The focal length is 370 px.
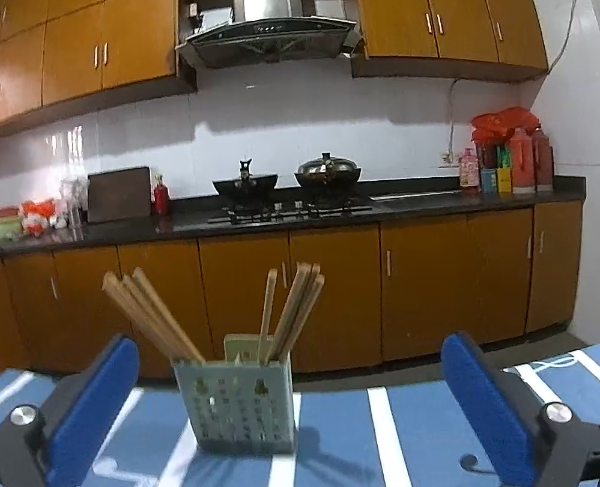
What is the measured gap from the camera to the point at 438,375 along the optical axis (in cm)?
158.4

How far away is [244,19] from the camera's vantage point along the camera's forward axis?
160.2 cm

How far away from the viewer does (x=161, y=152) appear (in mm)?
2007

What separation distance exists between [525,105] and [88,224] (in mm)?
2840

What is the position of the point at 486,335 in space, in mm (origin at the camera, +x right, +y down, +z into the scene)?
(949, 469, 1665)

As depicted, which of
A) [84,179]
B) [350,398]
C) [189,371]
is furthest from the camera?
[84,179]

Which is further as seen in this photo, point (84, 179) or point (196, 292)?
point (84, 179)

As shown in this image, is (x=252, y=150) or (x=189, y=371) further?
(x=252, y=150)

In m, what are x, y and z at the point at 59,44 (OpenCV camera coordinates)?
(-1.328, -1.098, 1.496)

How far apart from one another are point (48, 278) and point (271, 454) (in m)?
1.64

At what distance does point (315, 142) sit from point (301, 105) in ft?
0.75

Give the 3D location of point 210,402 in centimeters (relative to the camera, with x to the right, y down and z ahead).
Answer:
(-10.5, 18.9, 40.2)

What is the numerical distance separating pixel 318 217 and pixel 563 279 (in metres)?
1.39

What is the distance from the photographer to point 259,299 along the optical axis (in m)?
1.58

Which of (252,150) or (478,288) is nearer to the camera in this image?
(478,288)

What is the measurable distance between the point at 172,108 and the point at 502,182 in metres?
1.96

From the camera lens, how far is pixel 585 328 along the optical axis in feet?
5.12

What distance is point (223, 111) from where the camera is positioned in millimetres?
1981

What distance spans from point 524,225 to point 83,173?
252.3 centimetres

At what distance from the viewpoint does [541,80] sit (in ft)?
5.66

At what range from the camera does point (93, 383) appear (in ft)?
0.27

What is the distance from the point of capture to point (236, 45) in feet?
5.23

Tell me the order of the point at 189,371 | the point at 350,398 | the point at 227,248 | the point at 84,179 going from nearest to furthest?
the point at 189,371 < the point at 350,398 < the point at 227,248 < the point at 84,179
